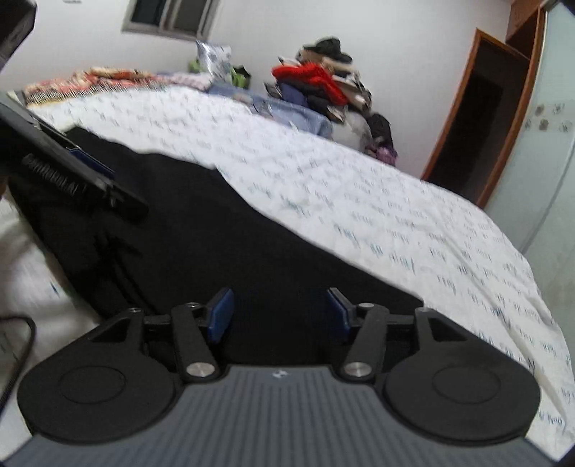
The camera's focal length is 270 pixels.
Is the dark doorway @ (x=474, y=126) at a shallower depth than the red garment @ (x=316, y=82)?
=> no
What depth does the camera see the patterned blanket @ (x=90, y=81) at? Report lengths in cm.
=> Somewhere near 99.9 cm.
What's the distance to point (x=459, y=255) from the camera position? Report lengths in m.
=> That's 0.341 m.
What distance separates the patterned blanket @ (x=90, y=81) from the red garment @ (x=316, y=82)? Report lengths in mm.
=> That's roughly 1700 mm.
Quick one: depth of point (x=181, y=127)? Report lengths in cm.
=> It's roughly 50.5 cm from the lens.
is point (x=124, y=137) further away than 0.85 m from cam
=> no
